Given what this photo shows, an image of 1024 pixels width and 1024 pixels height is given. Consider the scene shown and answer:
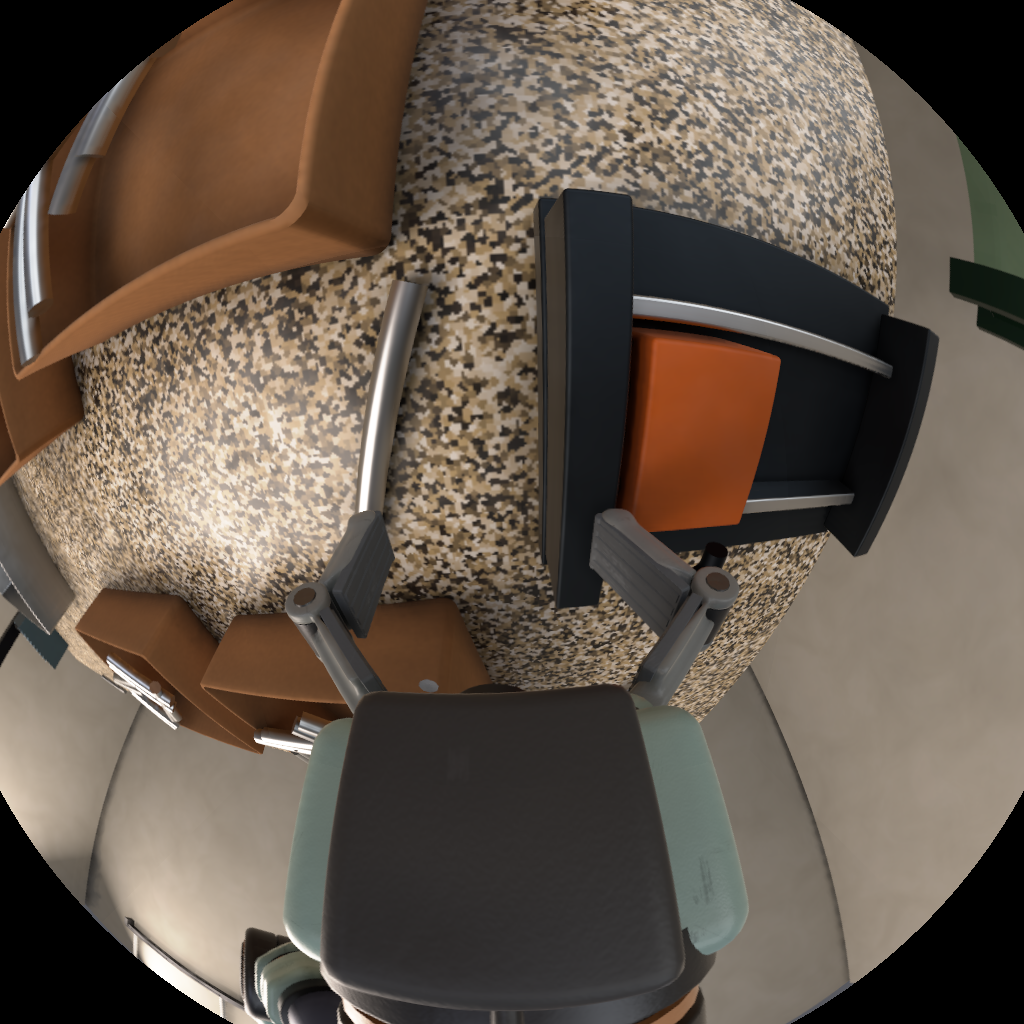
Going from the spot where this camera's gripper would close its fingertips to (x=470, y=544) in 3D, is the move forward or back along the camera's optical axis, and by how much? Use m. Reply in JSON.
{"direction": "forward", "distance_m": 0.097}

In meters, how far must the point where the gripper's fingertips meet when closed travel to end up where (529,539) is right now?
0.10

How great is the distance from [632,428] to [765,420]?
0.06m

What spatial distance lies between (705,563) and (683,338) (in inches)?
3.96

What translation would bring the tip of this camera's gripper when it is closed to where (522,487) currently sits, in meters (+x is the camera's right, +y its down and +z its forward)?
(0.010, -0.022, 0.075)

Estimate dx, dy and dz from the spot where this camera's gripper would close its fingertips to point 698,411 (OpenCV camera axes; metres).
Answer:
(0.072, -0.044, -0.024)

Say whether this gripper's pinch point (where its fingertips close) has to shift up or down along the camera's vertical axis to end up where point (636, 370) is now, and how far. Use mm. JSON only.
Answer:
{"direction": "up", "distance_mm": 59}

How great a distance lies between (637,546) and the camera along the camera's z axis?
4.16 inches

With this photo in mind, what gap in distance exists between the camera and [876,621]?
0.91m

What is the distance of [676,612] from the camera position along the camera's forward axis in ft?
0.31

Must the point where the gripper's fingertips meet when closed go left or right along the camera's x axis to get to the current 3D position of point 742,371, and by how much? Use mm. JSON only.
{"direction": "right", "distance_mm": 89}

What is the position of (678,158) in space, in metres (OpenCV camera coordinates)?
(0.088, -0.186, 0.102)

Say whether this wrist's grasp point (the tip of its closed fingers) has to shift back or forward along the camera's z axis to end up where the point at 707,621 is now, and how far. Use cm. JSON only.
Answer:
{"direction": "back", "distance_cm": 5.0}

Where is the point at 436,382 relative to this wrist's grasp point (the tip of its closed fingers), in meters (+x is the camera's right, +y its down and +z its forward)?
(-0.036, -0.075, 0.037)

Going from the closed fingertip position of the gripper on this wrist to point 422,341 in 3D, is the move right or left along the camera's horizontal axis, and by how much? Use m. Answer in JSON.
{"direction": "left", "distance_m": 0.042}

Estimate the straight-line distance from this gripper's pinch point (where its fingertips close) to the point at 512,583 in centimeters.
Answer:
12.8

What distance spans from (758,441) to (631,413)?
5.7cm

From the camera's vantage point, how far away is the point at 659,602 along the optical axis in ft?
0.32

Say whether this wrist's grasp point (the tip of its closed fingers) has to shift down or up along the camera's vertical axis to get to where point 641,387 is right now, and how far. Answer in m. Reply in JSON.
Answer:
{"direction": "up", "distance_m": 0.052}

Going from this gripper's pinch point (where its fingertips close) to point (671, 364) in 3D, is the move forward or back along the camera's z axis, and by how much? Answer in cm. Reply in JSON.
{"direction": "back", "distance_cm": 3.3}
